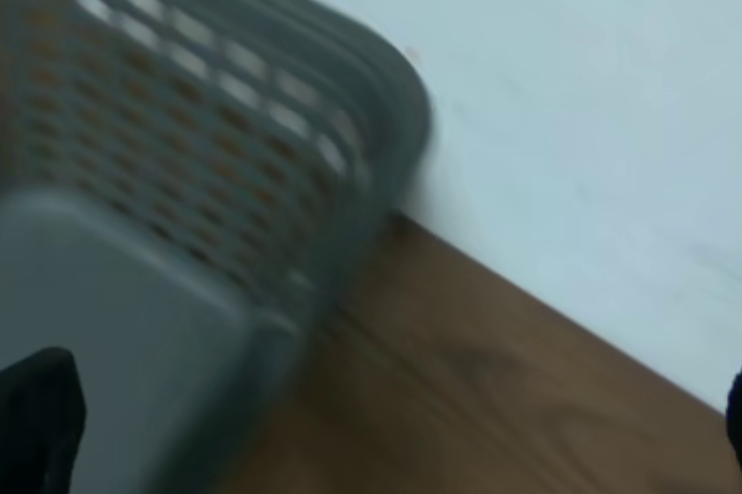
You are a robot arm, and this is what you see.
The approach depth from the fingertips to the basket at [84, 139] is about 35 cm.
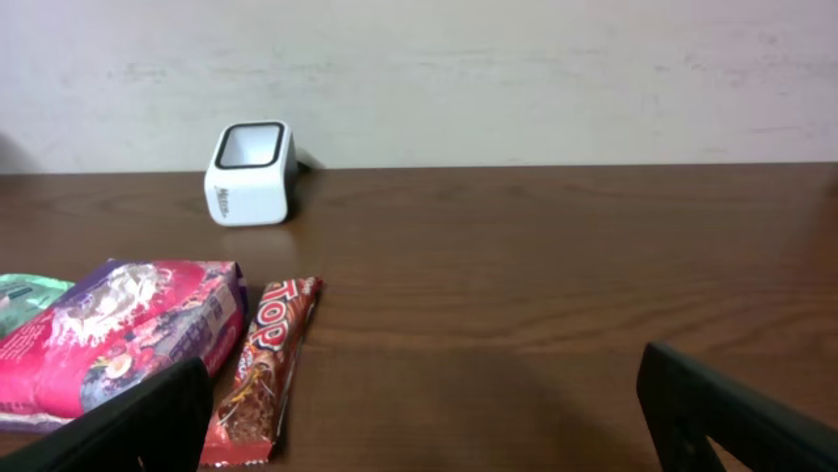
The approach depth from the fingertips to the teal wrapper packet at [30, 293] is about 21 cm.
